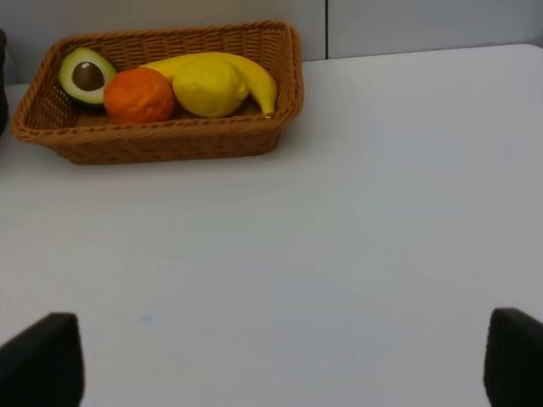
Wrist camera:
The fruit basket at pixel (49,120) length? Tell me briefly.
Looks like 29.5 cm.

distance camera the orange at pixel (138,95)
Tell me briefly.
It's roughly 53.9 cm from the lens.

